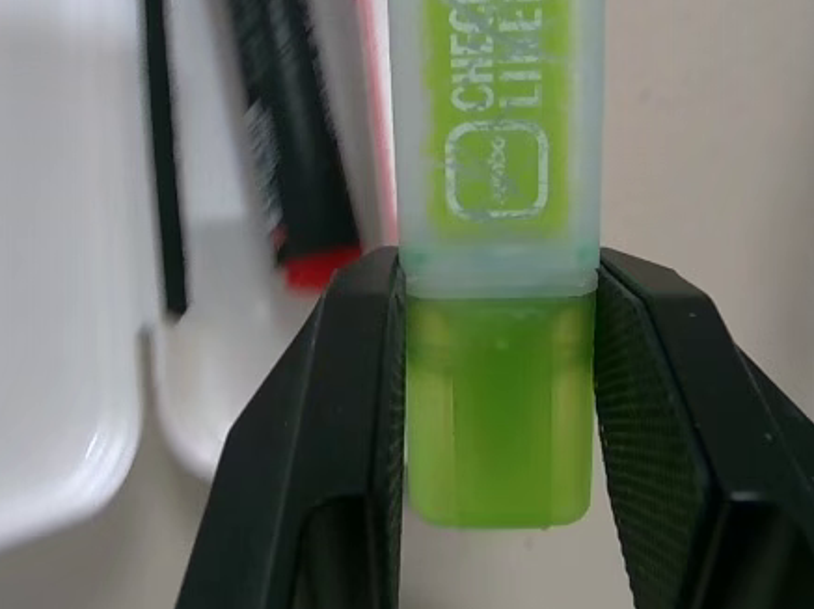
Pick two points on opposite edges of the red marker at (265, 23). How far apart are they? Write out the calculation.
Physical size ≈ 1.7 cm
Edges: (234, 30), (308, 14)
Apparent size = √((308 - 234)² + (30 - 14)²) = 76 px
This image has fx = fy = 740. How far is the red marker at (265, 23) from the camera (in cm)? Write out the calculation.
Distance from the camera = focal length × physical size / apparent size = 740 × 1.7 / 76 = 16.6 cm
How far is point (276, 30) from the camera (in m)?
0.163
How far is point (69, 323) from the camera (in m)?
0.146
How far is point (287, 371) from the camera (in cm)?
7.0
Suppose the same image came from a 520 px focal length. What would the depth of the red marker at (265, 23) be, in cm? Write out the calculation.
Distance from the camera = focal length × physical size / apparent size = 520 × 1.7 / 76 = 11.6 cm
